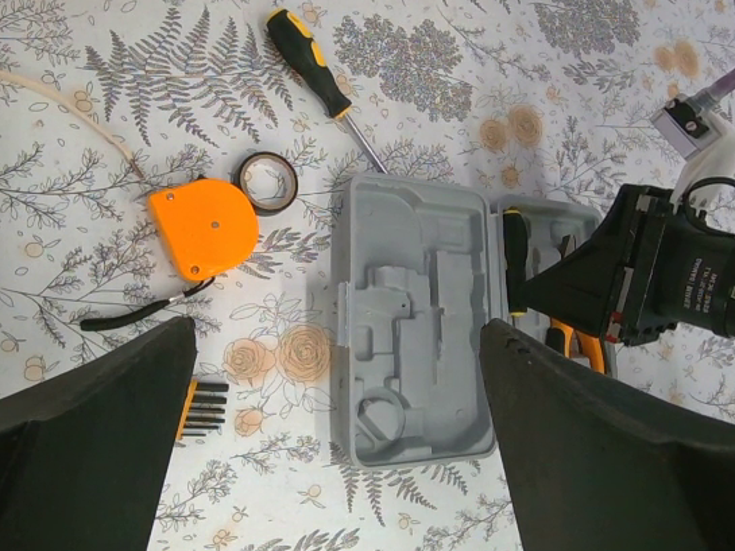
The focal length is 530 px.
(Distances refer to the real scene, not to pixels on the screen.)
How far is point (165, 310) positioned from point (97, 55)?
6.51 inches

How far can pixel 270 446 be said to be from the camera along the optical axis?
0.336 meters

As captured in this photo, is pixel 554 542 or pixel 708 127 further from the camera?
pixel 708 127

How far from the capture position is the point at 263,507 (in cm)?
33.0

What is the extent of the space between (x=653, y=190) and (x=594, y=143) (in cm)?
20.9

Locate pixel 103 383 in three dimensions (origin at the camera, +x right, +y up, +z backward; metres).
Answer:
(-0.049, -0.020, -0.094)

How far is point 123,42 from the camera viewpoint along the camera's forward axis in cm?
32.5

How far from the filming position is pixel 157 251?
31.9 centimetres

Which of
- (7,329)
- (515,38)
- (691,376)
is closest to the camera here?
(7,329)

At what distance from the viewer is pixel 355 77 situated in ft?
1.312

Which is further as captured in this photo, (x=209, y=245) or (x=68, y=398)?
(x=209, y=245)

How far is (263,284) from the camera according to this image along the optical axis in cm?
34.7

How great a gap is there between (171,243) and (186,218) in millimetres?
17

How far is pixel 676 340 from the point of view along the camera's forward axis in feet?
1.742

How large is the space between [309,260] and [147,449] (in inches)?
10.02

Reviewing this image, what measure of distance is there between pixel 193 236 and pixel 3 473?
0.256 meters

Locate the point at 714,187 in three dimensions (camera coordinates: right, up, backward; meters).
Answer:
(0.205, 0.052, -0.314)

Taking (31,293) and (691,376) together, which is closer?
(31,293)

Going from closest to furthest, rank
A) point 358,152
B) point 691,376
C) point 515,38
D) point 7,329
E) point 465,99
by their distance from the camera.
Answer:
point 7,329 → point 358,152 → point 465,99 → point 515,38 → point 691,376

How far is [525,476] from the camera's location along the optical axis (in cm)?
11.8

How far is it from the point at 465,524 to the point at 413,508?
0.049 metres

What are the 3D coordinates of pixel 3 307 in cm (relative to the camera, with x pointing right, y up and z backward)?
(-20.1, -1.8, -27.9)

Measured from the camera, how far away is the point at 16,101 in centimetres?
29.4
